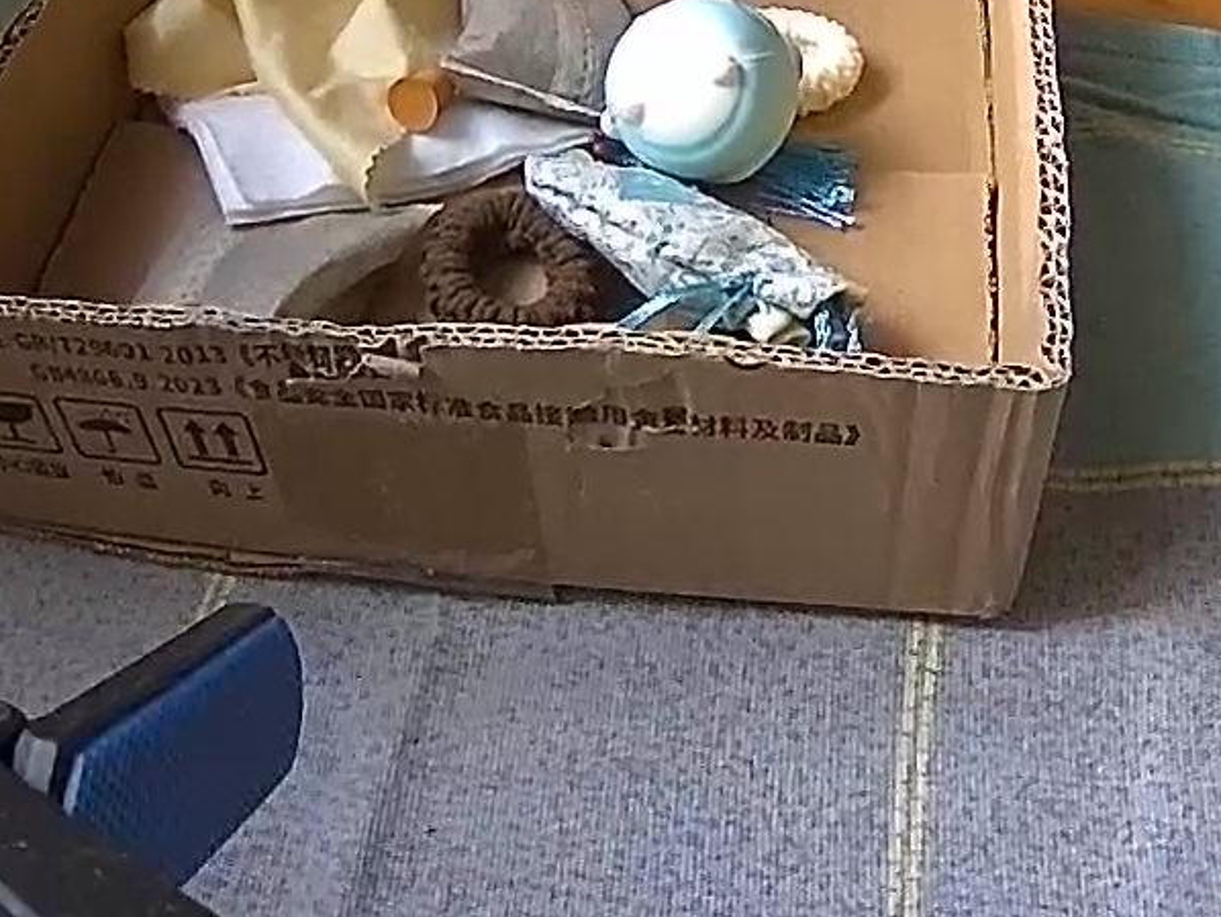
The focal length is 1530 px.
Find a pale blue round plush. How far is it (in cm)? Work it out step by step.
Position in the image: (705, 82)
Edges: (613, 50), (795, 121)
Span in the image = √((795 − 613)² + (121 − 50)²) = 195 px
True span ≈ 4.8 cm
Depth = focal length × true span / span in the image = 1530 × 4.8 / 195 = 37.7 cm
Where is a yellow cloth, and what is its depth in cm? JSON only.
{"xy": [317, 31], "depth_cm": 38.7}
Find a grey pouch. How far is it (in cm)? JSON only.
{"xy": [531, 25], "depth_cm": 38.8}
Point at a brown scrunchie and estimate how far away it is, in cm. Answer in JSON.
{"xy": [505, 256], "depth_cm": 36.1}
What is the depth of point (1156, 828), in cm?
28.5
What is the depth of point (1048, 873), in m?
0.28
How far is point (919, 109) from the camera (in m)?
0.42
